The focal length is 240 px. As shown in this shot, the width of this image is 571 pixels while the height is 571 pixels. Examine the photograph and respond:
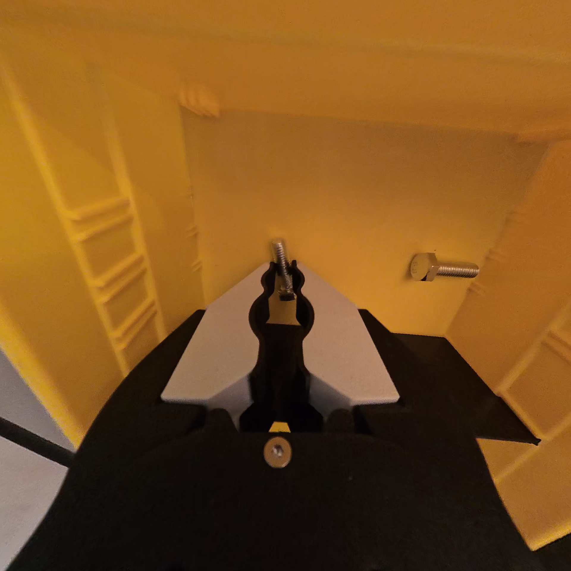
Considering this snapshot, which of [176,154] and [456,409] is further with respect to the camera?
[176,154]

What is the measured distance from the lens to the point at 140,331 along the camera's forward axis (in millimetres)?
110

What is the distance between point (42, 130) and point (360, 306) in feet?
0.568

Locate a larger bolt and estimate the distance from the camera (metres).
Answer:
(443, 271), 0.148 metres

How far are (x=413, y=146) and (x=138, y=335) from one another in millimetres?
164

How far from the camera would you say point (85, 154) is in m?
0.072

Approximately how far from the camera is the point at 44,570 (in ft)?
0.124

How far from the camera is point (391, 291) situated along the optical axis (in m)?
0.169

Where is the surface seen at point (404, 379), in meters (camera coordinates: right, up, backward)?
(0.034, -0.027, -0.069)

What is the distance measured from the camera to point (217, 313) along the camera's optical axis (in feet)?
0.309

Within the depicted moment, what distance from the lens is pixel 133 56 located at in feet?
0.214

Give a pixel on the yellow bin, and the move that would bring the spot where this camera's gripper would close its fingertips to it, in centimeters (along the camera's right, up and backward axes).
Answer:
(340,185), offset (3.1, 4.2, 1.8)

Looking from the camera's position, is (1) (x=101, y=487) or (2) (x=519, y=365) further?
(2) (x=519, y=365)

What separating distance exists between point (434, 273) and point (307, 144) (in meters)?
0.104

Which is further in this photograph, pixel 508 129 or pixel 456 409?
pixel 508 129

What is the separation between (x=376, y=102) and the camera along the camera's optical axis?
92 millimetres

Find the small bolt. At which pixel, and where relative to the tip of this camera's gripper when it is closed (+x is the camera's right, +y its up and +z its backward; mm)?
(282,269), offset (-2, -4, 3)

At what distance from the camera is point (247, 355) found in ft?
0.251

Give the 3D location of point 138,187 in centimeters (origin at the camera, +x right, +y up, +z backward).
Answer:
(-5.8, 3.9, -9.4)

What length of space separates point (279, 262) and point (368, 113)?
0.086 m
